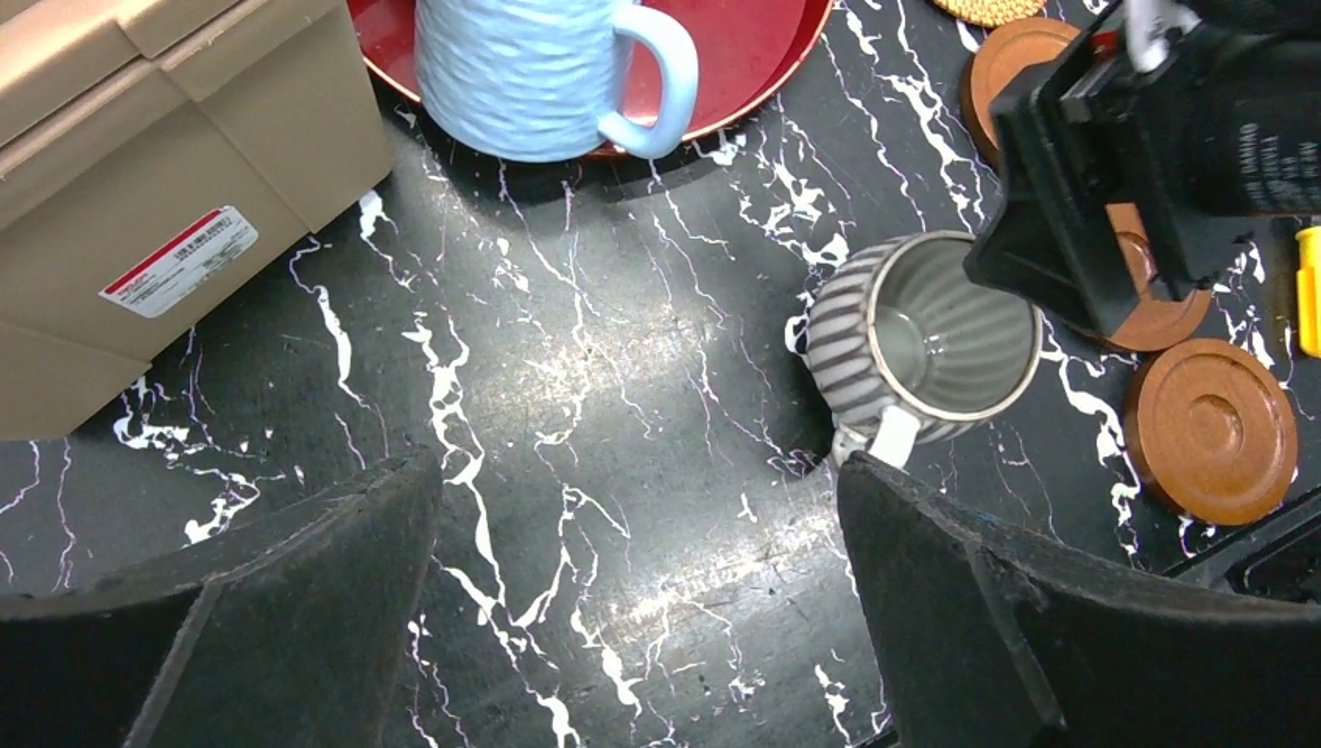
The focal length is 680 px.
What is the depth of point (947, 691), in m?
0.096
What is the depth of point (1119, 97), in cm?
19.1
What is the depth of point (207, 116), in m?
0.208
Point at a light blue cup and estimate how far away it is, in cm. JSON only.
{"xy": [525, 61], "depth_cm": 27.1}
